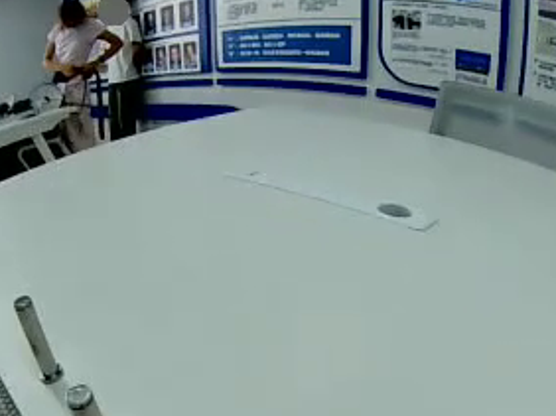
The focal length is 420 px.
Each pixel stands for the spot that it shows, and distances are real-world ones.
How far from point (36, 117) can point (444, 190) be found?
2111mm

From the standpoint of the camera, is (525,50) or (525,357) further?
(525,50)

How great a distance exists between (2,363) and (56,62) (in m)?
2.960

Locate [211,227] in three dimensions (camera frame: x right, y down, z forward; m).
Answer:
(-0.067, 0.019, 0.423)

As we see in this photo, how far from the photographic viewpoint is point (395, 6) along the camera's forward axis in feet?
6.649

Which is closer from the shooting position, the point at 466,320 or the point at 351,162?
the point at 466,320

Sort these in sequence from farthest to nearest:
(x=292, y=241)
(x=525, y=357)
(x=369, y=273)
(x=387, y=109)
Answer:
(x=387, y=109) > (x=292, y=241) > (x=369, y=273) > (x=525, y=357)

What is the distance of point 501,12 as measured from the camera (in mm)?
1675

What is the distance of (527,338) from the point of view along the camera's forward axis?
256 mm

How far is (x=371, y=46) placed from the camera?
220.1cm

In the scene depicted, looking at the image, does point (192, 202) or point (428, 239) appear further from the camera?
point (192, 202)

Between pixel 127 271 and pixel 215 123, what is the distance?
0.736 meters

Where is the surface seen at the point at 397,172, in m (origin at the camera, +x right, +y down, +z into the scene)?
(0.181, -0.061, 0.626)

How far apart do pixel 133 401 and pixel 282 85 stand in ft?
8.693

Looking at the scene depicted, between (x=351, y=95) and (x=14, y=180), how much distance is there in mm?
2013

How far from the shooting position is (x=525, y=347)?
246mm

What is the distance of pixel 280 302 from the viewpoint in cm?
29.6

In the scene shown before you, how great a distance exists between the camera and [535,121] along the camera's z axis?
84.4cm

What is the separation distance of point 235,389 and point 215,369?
0.021m

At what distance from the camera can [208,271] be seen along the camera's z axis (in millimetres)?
341

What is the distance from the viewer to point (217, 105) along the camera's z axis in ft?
10.198

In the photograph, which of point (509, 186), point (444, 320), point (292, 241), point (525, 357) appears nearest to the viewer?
point (525, 357)

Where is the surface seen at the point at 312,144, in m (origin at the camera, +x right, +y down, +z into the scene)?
(0.064, -0.121, 0.781)
